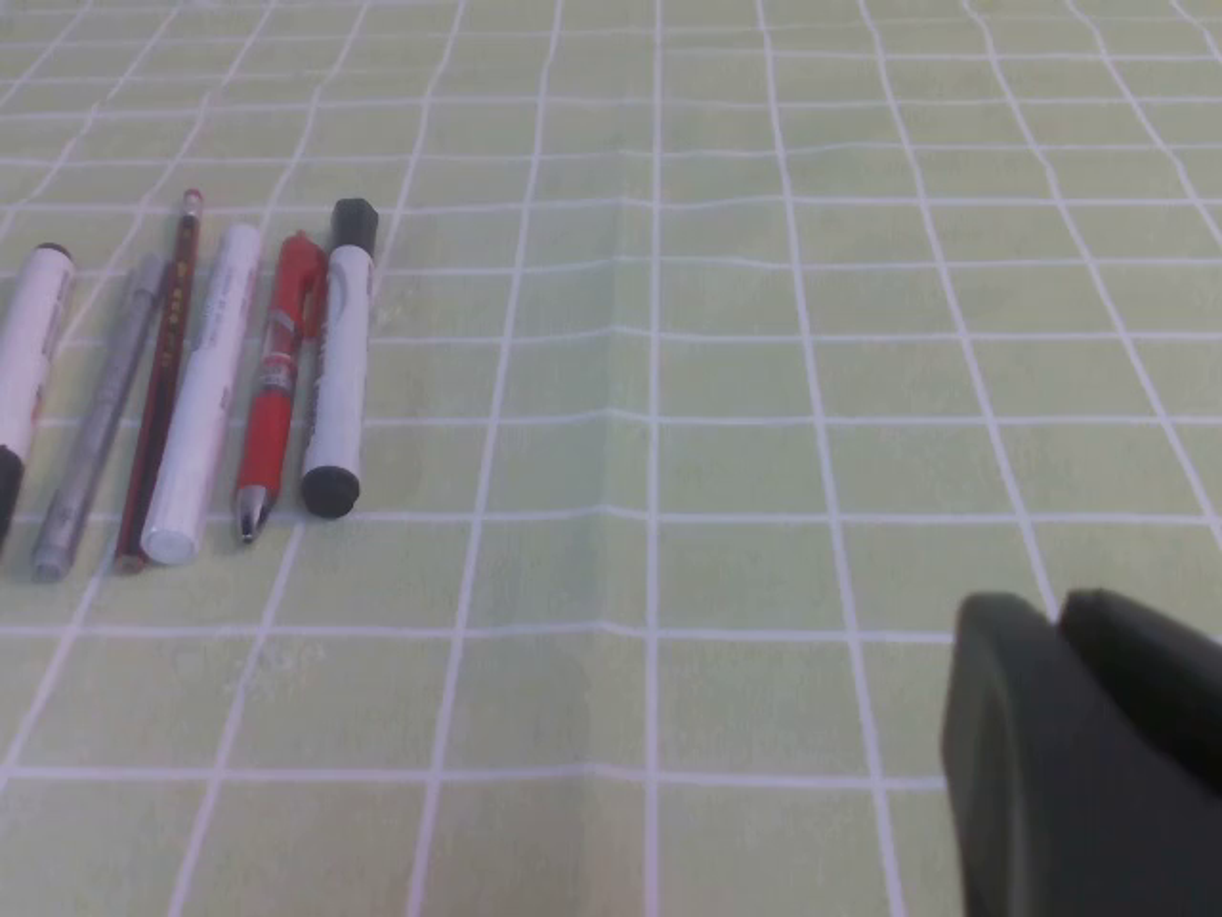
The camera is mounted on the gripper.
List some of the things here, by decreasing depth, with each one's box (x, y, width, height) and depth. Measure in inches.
red pen: [235, 231, 92, 313], 14.9 in
dark red pencil: [115, 189, 87, 384], 13.9 in
white marker: [300, 199, 78, 319], 12.1 in
gray pen: [32, 254, 132, 329], 11.9 in
white marker: [141, 224, 119, 340], 11.7 in

